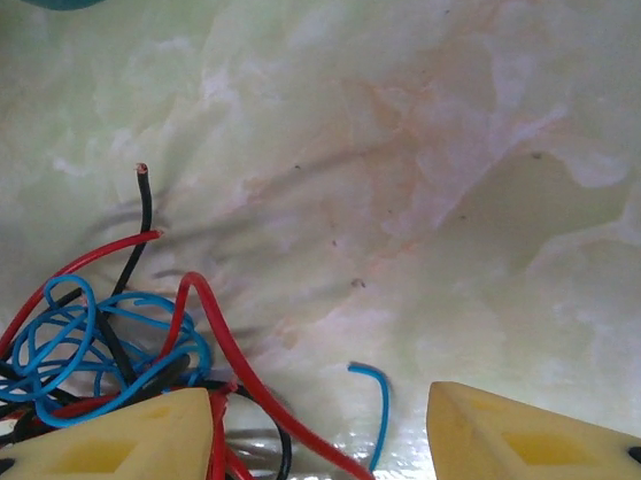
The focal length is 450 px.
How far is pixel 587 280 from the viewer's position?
0.118 metres

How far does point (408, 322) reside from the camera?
0.135 metres

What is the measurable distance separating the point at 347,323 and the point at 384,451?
1.64 inches

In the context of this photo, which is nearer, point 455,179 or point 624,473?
point 624,473

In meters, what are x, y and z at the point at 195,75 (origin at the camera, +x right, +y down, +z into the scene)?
(-0.044, -0.059, 0.156)

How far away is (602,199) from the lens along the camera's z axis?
11.5 centimetres

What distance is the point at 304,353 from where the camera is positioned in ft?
0.487

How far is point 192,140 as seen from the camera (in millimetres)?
159

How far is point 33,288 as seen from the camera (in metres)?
0.194

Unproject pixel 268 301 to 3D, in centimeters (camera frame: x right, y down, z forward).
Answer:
(-1.8, 2.1, 15.2)

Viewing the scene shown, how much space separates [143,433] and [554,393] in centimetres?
10.6

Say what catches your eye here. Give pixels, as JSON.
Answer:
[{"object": "knot", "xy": [91, 347]}]

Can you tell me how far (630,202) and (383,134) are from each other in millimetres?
67

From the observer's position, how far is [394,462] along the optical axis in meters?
0.140

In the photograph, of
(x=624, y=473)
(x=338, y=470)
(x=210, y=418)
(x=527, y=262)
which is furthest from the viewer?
(x=338, y=470)

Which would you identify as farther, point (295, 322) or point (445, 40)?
point (295, 322)

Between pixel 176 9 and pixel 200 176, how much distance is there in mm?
61

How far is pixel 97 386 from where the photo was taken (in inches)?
6.90
